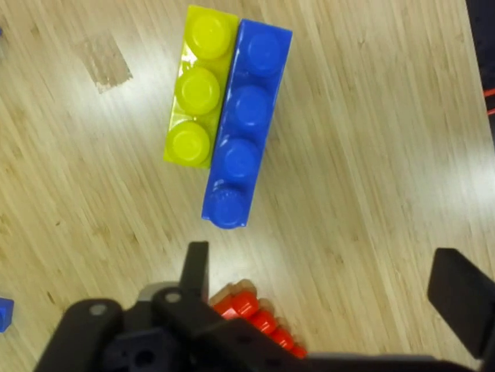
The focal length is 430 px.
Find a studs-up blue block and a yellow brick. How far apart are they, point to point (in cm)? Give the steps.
Studs-up blue block: pixel (263, 40), depth ≈ 23.6 cm
Yellow brick: pixel (212, 26), depth ≈ 24.0 cm
Difference across the image ≈ 3.0 cm
Depth difference = 24.0 − 23.6 = 0.4 cm
Total distance = √(difference across the image² + depth difference²) = √(3.0² + 0.4²) = 3.0 cm
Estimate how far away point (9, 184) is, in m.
0.446
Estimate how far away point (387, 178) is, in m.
0.463
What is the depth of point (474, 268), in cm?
13.8
